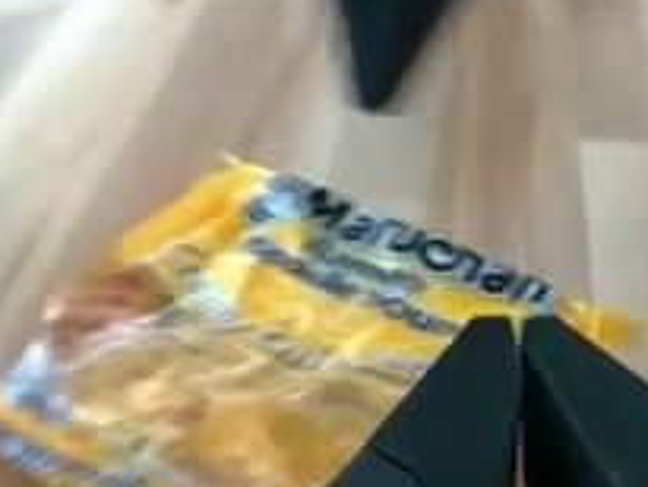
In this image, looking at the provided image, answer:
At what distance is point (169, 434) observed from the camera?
24.0 cm

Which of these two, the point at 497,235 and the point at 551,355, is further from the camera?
the point at 497,235

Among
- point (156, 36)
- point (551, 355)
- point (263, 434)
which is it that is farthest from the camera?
point (156, 36)

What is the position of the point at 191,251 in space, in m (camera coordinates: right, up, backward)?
(-0.035, -0.002, -0.282)

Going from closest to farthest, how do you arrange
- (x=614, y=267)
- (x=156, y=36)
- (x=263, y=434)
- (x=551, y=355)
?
1. (x=551, y=355)
2. (x=263, y=434)
3. (x=614, y=267)
4. (x=156, y=36)

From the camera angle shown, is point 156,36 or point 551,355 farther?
point 156,36

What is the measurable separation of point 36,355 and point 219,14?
238mm

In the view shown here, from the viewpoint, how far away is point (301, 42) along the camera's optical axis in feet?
1.443

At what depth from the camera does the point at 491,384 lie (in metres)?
0.086

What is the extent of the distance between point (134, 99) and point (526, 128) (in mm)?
154

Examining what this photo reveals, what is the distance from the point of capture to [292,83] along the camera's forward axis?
1.354 feet

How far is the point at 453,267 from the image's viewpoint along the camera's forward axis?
0.265 metres

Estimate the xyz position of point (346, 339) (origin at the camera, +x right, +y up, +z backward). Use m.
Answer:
(0.006, -0.023, -0.252)

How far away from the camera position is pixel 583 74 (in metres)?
0.404

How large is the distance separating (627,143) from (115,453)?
21.7 centimetres

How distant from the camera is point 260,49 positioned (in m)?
0.436

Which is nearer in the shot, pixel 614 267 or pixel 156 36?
pixel 614 267

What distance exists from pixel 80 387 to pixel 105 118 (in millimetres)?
168

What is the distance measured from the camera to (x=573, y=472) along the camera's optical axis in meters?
0.079

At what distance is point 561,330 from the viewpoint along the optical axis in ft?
0.330

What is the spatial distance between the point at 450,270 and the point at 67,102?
0.680ft

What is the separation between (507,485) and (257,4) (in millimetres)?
422

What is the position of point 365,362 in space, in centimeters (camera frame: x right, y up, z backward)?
(1.0, -2.8, -24.6)
